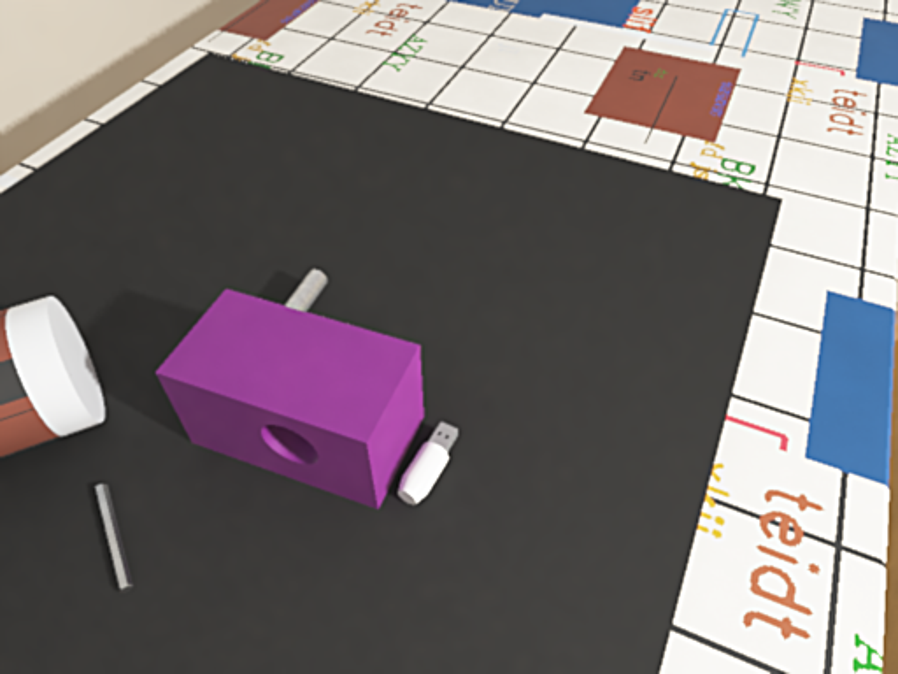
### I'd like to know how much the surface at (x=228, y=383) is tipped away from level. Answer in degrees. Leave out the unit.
0

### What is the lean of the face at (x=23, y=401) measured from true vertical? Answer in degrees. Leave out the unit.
26

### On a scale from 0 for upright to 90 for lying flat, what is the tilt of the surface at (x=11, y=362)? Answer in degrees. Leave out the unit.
58

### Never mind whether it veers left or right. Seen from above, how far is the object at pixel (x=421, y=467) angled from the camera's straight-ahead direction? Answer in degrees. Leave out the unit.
28

